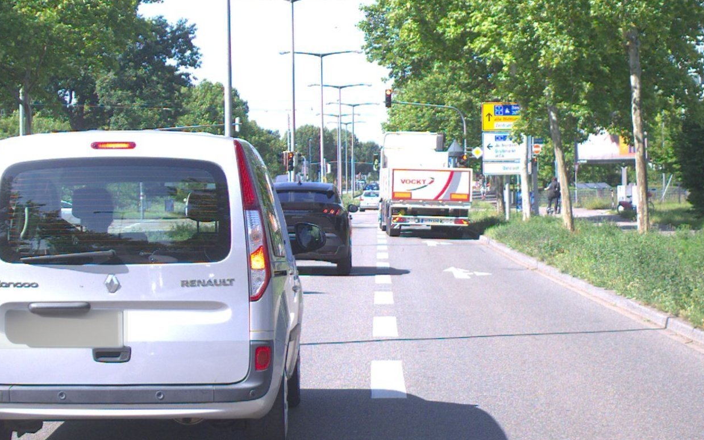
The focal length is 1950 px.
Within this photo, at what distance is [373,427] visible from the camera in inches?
479

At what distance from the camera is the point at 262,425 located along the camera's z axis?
9384 millimetres

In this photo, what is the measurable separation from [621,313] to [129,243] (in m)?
14.5

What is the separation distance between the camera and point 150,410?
9308mm

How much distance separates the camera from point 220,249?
372 inches

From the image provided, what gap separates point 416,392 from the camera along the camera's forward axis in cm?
1431

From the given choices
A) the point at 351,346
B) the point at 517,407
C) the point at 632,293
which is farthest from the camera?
the point at 632,293

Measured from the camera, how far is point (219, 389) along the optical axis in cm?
937

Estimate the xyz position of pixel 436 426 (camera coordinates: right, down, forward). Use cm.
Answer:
(53, 129, 1227)

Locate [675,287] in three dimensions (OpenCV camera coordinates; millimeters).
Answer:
(3860, 803, 23320)

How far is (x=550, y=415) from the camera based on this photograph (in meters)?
12.9

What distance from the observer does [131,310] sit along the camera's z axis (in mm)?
9352

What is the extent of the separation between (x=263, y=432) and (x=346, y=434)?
2.48 metres

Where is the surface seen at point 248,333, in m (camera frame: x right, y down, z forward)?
(-0.50, 0.54, 9.39)

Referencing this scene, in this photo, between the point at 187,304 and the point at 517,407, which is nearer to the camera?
the point at 187,304

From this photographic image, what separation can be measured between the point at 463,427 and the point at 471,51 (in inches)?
2238

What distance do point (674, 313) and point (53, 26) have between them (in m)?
48.2

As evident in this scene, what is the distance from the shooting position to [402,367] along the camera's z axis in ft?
53.0

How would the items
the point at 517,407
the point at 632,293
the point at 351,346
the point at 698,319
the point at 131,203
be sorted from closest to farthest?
the point at 131,203
the point at 517,407
the point at 351,346
the point at 698,319
the point at 632,293

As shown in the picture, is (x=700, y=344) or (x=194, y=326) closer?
(x=194, y=326)

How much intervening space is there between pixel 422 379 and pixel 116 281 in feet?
20.3

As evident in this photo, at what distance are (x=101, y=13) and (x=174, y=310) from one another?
198 ft

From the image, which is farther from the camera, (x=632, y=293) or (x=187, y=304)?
(x=632, y=293)
